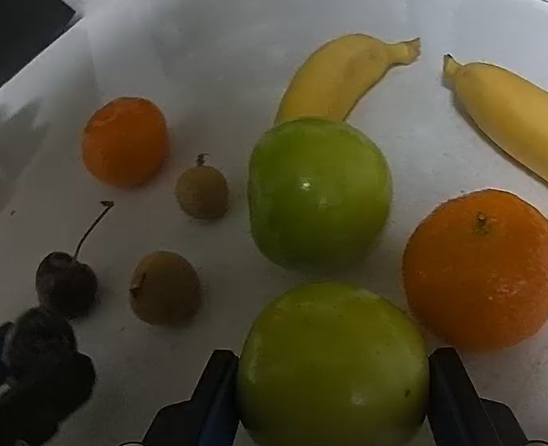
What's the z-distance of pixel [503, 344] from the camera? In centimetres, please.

12.3 centimetres

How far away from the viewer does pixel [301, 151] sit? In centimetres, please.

14.9 centimetres

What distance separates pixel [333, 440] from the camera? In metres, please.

0.097 metres

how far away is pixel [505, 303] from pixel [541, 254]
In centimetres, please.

1.6 centimetres

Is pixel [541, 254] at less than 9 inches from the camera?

Yep

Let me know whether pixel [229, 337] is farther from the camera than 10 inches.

Nope

